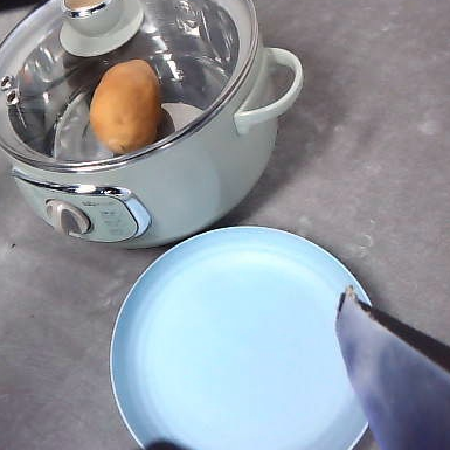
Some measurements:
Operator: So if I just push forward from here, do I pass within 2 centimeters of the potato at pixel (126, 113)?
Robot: No
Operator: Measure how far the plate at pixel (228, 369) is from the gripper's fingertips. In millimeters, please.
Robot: Close to 290 millimeters.
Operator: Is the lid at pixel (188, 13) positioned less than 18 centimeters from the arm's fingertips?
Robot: No
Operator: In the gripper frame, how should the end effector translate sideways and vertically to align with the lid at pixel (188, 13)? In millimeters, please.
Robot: It's 31 millimeters right and 61 millimeters up.
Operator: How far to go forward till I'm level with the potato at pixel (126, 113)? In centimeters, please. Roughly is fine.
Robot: Still 34 centimeters.
